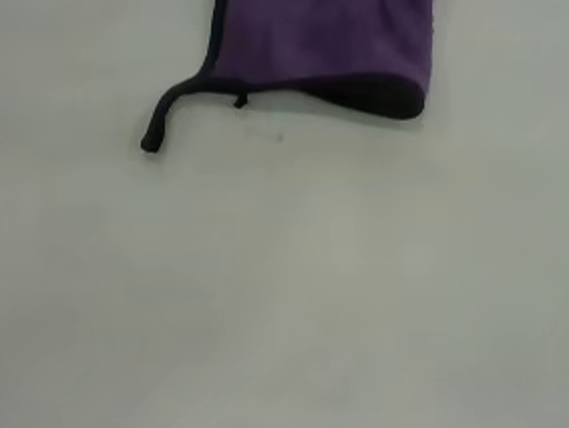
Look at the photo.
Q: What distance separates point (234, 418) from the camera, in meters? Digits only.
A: 0.493
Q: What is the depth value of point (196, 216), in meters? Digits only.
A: 0.537
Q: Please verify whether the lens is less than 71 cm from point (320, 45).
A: yep
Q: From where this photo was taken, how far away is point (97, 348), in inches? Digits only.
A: 20.0
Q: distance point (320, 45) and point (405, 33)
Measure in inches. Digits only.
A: 1.6
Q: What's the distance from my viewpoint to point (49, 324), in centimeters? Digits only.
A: 51.2
